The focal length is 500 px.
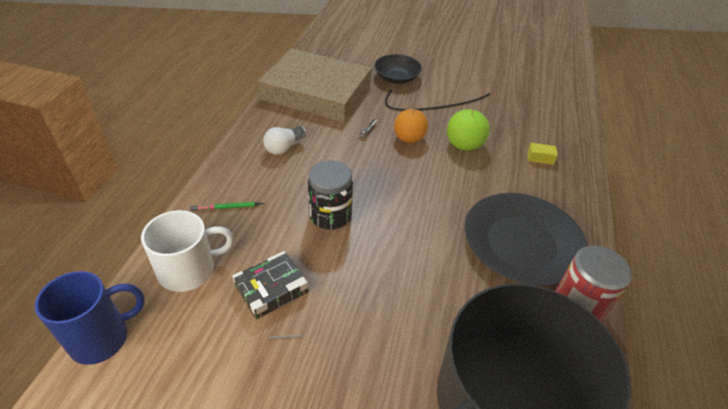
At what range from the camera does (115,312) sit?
25.48 inches

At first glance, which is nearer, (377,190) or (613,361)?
(613,361)

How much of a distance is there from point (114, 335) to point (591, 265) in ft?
2.077

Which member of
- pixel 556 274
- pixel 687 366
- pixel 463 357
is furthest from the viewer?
pixel 687 366

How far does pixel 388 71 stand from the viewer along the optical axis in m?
1.188

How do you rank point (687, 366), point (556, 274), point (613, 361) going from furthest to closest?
point (687, 366)
point (556, 274)
point (613, 361)

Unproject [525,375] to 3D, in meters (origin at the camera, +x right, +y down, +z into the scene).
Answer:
(0.215, 0.228, 0.662)

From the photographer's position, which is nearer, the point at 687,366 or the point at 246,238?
the point at 246,238

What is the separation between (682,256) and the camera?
206.9 cm

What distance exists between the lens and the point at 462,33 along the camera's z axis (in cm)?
134.9

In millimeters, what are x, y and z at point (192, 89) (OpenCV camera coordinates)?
(-949, -638, 2760)

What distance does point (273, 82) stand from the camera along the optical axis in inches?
41.46

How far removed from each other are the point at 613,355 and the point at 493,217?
0.325 meters

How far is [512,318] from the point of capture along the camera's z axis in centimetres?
68.0

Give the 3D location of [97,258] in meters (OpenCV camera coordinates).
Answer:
(-1.033, 0.209, 1.925)

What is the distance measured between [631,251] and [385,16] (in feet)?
4.750

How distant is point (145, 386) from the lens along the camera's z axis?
63.3cm

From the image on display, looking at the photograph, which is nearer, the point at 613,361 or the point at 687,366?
the point at 613,361

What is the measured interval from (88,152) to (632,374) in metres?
2.243

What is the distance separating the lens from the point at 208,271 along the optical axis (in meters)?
0.745

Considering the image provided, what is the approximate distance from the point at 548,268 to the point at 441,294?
181 mm

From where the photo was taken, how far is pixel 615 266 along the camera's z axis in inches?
26.12

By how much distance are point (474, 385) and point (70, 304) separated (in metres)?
0.541
